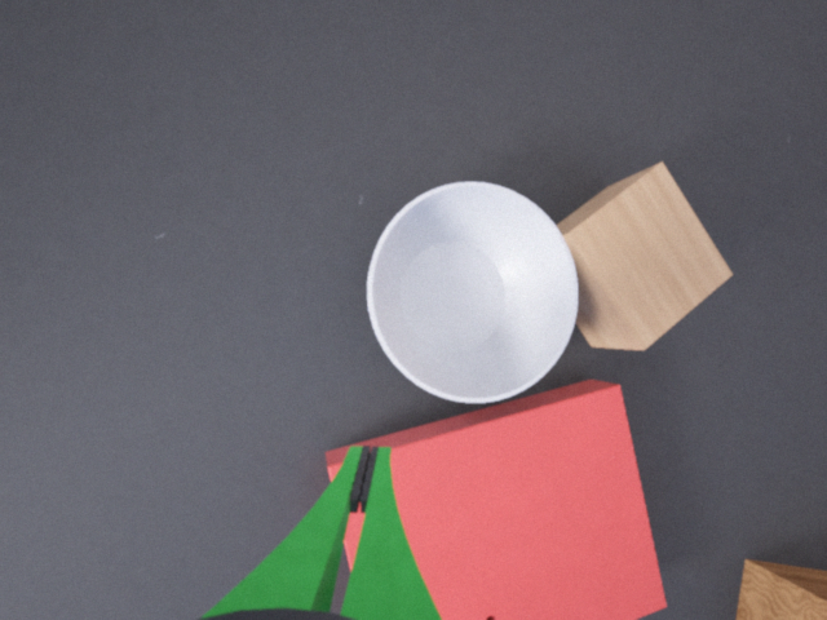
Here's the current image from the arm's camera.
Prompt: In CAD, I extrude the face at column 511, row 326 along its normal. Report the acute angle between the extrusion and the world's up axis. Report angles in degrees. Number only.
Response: 47

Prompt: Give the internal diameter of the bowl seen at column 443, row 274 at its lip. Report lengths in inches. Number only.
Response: 3.1

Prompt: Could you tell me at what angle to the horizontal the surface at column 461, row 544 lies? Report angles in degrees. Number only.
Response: 0

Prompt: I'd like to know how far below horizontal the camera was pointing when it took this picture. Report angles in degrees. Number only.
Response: 77

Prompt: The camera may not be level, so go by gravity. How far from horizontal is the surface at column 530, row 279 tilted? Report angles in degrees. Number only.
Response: 53

